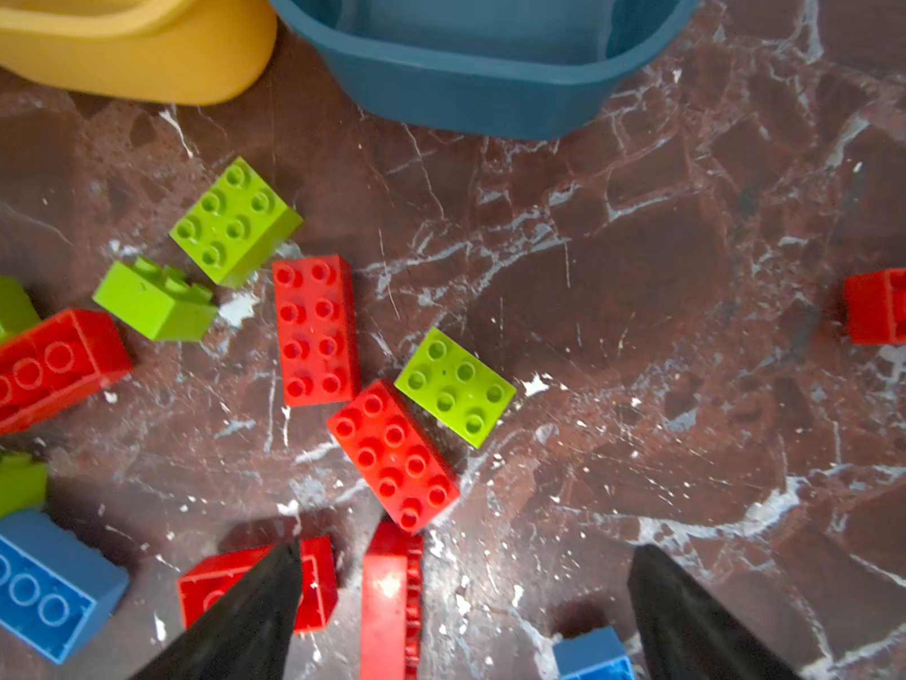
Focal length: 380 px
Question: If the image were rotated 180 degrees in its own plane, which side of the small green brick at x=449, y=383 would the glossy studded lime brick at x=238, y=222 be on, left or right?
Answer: right

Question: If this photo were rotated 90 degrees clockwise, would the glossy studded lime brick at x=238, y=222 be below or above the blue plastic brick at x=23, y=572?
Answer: below

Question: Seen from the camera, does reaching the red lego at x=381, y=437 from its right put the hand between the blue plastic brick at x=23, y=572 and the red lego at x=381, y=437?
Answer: no

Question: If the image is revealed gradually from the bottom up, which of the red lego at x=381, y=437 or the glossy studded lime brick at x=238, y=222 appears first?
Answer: the red lego

